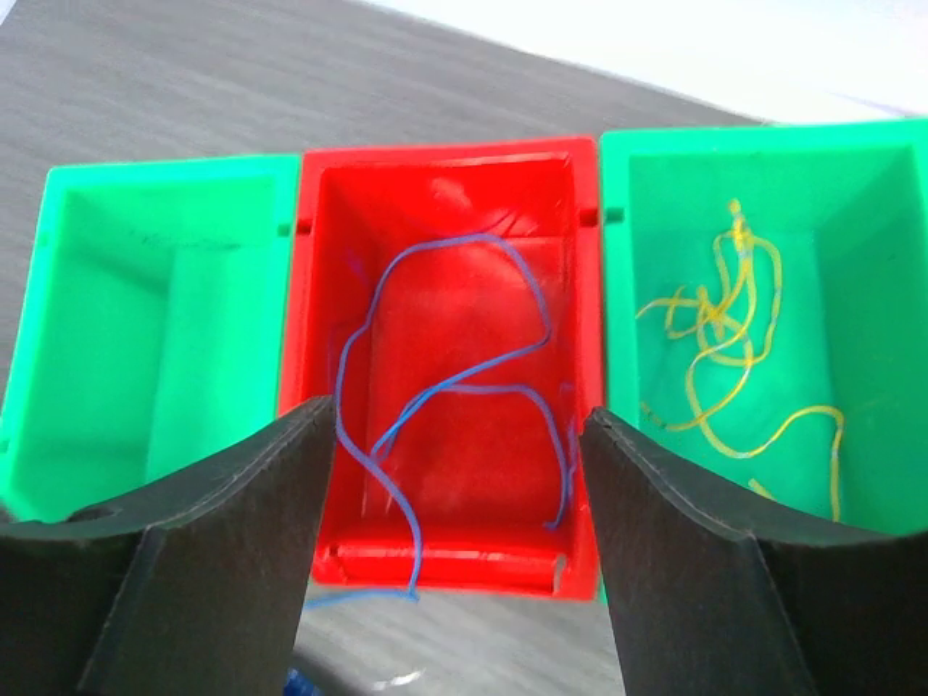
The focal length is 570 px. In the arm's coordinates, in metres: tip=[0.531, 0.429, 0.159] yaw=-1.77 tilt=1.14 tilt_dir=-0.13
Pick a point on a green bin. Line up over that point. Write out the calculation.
Green bin: at (870, 261)
Where the gripper would land: (502, 453)
Gap right in the image ≈ 0.154 m
Gap up in the image ≈ 0.071 m
Image right, in the arm's axes = (cos(yaw), sin(yaw)) = (cos(-1.77), sin(-1.77)) = (-0.198, -0.980)
Image up, in the arm's axes = (-sin(yaw), cos(yaw)) = (0.980, -0.198)
Move = gap right * image right + gap up * image up = 0.154 * (-0.198, -0.980) + 0.071 * (0.980, -0.198) = (0.039, -0.165) m
Target = tip + move = (0.531, 0.429) + (0.039, -0.165) = (0.570, 0.264) m
Length of the move = sqrt(0.039^2 + (-0.165)^2) = 0.170 m
Lined up before the move (within 0.02 m)? 0.170 >= 0.02, so no
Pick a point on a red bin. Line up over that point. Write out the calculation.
Red bin: at (442, 548)
Where the gripper would land: (502, 453)
Gap right in the image ≈ -0.019 m
Gap up in the image ≈ -0.039 m
Image right, in the arm's axes = (cos(yaw), sin(yaw)) = (cos(-1.77), sin(-1.77)) = (-0.198, -0.980)
Image up, in the arm's axes = (-sin(yaw), cos(yaw)) = (0.980, -0.198)
Move = gap right * image right + gap up * image up = -0.019 * (-0.198, -0.980) + (-0.039) * (0.980, -0.198) = (-0.034, 0.026) m
Target = tip + move = (0.531, 0.429) + (-0.034, 0.026) = (0.497, 0.455) m
Length of the move = sqrt((-0.034)^2 + 0.026^2) = 0.043 m
Lined up before the move (within 0.02 m)? 0.043 >= 0.02, so no
